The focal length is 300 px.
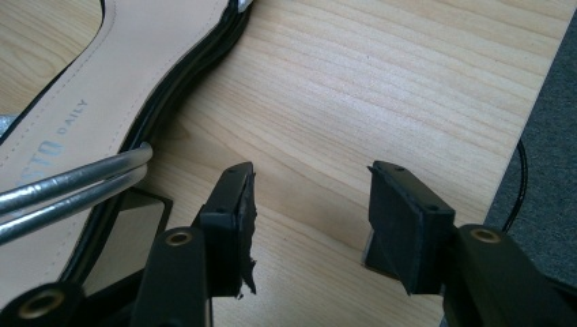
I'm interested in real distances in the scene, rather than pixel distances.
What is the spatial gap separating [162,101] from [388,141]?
101mm

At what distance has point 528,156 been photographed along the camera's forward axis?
72.2 centimetres

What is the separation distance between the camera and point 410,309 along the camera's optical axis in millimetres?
126

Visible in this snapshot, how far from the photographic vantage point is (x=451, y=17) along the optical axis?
0.15m

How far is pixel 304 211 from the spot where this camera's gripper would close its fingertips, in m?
0.03

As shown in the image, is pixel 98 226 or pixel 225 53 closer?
pixel 98 226

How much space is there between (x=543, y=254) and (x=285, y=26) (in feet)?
2.77

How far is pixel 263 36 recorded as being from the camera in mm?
156

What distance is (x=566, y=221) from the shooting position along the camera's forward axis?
0.69 meters

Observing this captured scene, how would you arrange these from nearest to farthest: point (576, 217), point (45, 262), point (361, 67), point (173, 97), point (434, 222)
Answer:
point (434, 222) → point (45, 262) → point (173, 97) → point (361, 67) → point (576, 217)

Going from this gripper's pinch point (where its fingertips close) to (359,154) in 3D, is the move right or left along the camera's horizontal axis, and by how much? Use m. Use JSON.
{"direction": "right", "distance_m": 0.025}

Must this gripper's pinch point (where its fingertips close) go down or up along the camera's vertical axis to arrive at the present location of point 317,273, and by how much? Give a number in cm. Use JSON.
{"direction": "down", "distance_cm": 4.3}

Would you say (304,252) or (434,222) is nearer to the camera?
(434,222)

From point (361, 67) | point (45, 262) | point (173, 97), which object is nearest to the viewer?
point (45, 262)

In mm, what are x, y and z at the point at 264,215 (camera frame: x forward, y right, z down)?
(140, -11, 25)

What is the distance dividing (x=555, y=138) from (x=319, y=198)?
2.858 feet

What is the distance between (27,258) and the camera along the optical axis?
0.308ft

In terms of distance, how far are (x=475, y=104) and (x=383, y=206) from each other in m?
0.09

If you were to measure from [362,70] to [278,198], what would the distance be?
0.08 m

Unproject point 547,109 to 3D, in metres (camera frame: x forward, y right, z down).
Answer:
(0.736, 0.651, -0.134)

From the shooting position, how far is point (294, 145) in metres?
0.14

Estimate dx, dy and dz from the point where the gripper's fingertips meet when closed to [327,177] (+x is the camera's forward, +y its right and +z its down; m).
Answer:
(0.028, 0.010, 0.000)

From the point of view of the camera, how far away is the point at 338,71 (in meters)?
0.15

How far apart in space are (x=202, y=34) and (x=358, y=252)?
0.402 feet

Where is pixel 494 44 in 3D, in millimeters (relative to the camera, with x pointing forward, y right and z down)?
(142, 100, -57)

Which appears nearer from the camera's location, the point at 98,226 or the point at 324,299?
the point at 98,226

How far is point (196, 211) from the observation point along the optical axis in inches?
5.65
